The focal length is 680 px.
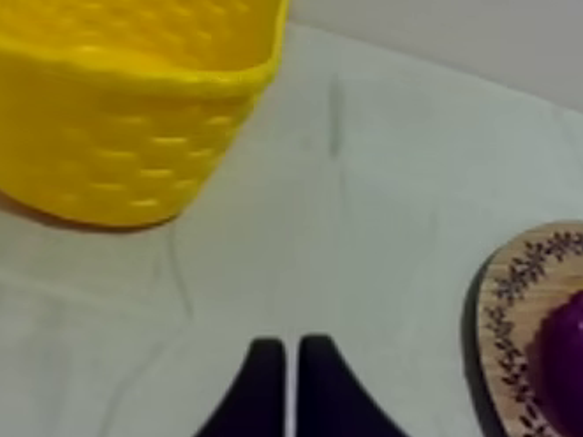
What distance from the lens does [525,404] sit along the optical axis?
0.360 meters

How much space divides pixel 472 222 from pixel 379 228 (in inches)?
3.28

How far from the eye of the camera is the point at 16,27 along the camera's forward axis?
1.458ft

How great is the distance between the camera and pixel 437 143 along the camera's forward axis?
1.872 feet

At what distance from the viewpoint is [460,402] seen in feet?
1.200

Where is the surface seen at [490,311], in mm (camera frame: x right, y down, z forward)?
(125, 57, 412)

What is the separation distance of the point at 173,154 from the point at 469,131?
1.105 ft

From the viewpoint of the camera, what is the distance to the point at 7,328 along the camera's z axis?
1.051 ft

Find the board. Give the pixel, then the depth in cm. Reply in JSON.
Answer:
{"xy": [520, 365], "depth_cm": 38.2}

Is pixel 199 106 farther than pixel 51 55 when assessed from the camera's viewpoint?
Yes

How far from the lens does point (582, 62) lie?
0.680 meters

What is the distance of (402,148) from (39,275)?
0.313 meters

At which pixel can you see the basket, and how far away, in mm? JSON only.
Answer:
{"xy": [115, 71], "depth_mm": 304}

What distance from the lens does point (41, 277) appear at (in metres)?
0.352

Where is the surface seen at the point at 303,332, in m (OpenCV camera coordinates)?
(0.007, 0.063, 0.376)

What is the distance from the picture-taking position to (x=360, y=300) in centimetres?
40.6

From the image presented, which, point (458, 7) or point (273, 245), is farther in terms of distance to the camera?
point (458, 7)

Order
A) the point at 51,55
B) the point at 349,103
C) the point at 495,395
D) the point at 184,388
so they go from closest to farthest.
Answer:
the point at 51,55
the point at 184,388
the point at 495,395
the point at 349,103

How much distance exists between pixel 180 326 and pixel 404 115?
1.052 ft
